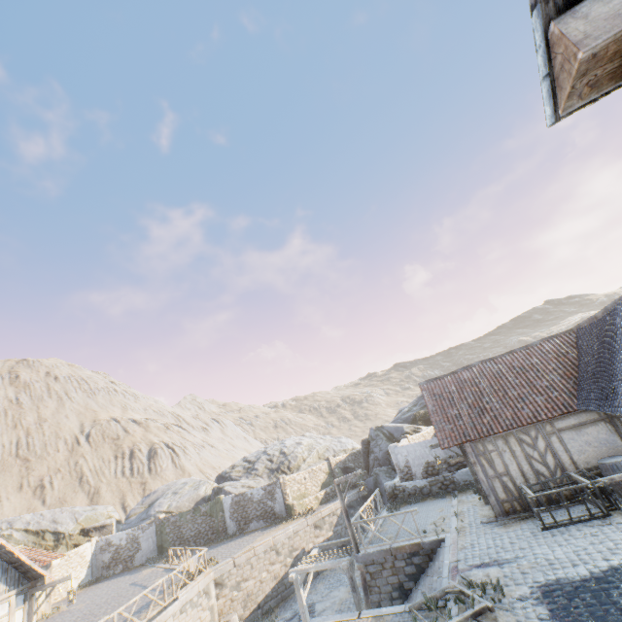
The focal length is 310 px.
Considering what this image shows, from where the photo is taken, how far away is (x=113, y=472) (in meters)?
52.8

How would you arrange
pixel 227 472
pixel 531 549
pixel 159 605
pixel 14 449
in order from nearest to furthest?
pixel 531 549, pixel 159 605, pixel 227 472, pixel 14 449

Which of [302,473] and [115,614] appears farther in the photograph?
[302,473]

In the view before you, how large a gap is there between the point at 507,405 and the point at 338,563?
10343 millimetres

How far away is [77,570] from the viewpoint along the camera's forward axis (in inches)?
1019

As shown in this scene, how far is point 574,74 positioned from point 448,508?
61.3 ft

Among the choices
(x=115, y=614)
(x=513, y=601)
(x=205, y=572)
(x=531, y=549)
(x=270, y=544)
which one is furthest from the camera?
(x=270, y=544)

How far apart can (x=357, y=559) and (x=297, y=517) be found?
13.4 m

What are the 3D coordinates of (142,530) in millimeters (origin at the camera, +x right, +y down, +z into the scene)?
(-15351, 19951, 28312)

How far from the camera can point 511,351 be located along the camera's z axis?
1589 centimetres

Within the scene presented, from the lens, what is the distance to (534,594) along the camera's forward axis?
7.53 meters

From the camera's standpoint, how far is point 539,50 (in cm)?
153

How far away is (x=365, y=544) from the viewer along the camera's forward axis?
1438cm

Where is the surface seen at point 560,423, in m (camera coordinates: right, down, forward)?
(9.81, 4.42, 12.24)

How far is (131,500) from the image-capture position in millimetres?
47094

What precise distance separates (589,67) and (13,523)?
147 ft

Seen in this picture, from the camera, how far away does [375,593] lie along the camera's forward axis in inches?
510

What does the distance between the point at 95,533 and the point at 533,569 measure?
3619cm

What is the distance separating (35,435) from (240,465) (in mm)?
47221

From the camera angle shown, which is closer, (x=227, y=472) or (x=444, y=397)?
(x=444, y=397)

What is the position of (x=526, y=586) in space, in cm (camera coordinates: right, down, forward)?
(546, 699, 789)

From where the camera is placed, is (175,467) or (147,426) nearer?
(175,467)

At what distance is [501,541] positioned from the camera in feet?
34.6
